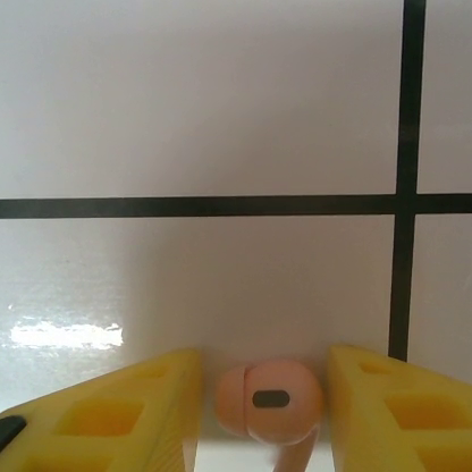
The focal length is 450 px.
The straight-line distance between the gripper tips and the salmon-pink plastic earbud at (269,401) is 0.7cm.
